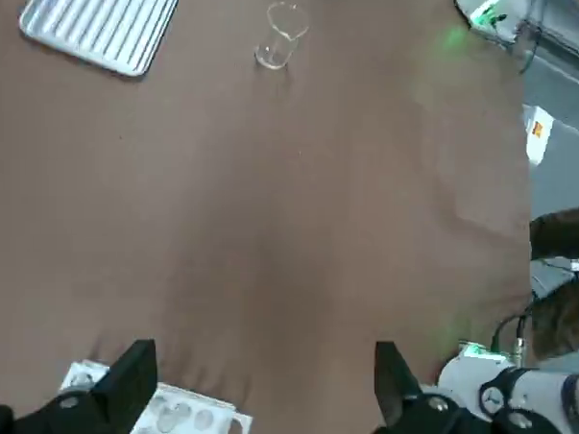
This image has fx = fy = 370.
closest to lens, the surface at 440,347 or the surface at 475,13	The surface at 440,347.
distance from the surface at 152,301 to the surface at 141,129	11.3 inches.
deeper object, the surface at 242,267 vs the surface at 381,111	The surface at 381,111.
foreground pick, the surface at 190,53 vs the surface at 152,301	The surface at 152,301.
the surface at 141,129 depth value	24.5 inches.
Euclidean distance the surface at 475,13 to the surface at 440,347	35.6 inches.
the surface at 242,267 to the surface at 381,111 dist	18.9 inches.
